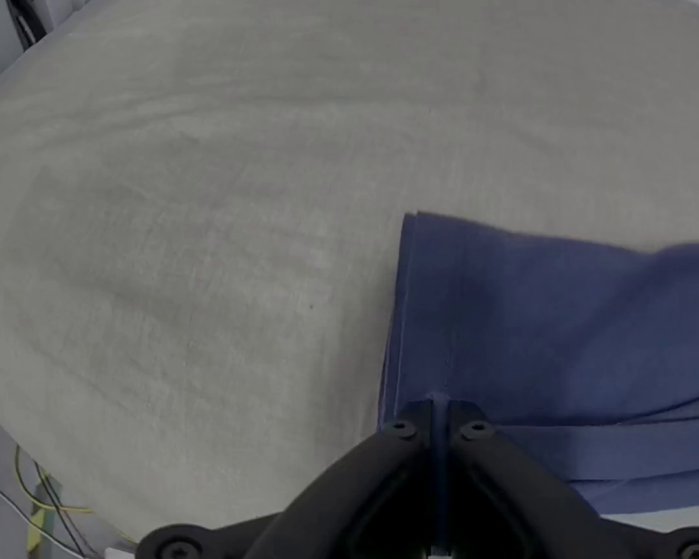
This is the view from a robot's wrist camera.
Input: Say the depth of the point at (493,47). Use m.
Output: about 0.256m
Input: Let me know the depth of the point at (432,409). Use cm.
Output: about 10.6cm
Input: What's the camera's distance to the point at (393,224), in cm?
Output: about 17.5cm
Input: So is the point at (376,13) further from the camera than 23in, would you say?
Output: no
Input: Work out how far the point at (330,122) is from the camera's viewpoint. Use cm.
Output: about 21.7cm
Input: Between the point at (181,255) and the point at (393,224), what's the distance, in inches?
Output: about 4.3in
